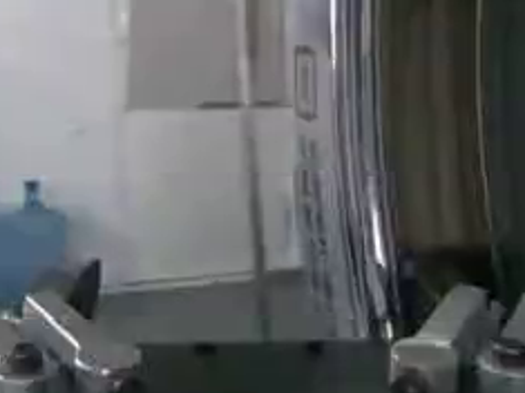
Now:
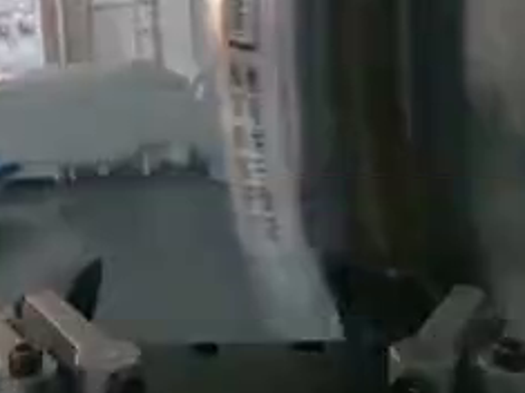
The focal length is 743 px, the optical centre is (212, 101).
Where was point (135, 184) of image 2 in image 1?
out of view
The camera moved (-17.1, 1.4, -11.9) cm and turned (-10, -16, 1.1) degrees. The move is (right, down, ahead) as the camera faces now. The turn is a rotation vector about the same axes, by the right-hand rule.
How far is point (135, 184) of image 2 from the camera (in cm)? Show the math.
In image 1: out of view, so can't triangulate
Depth by eye ≈ 334.4 cm
